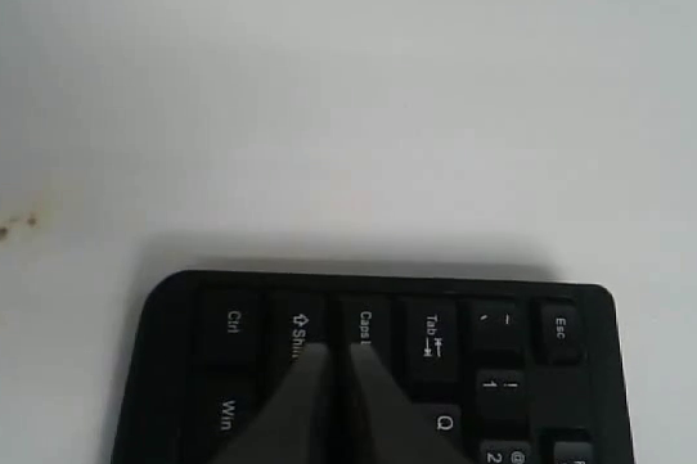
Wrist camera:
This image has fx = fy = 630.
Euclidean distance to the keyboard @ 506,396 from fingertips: 7.4 centimeters
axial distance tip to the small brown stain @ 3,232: 8.5 centimeters
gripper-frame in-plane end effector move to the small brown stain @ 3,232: Left: 10.1 centimeters, up: 1.0 centimeters
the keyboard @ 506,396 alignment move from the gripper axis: Right: 4.8 centimeters, down: 2.7 centimeters
